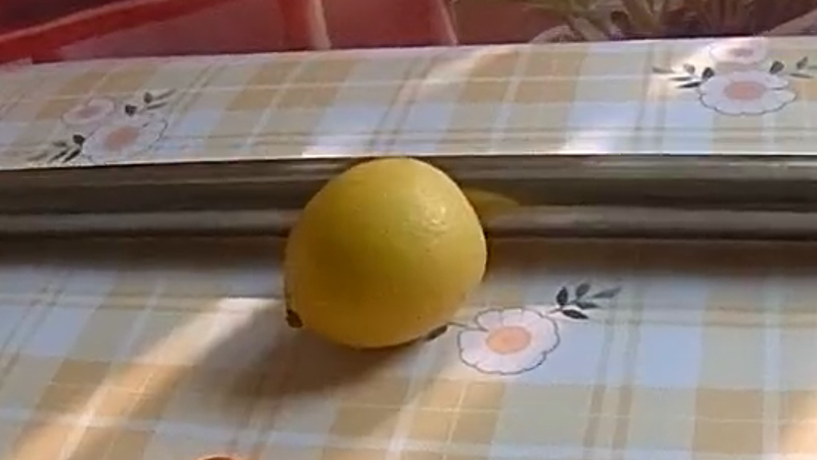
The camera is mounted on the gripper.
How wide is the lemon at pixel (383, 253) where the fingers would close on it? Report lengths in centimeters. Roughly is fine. I'd put it at 6 cm.
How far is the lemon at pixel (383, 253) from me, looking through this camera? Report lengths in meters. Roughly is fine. Around 0.33 m.
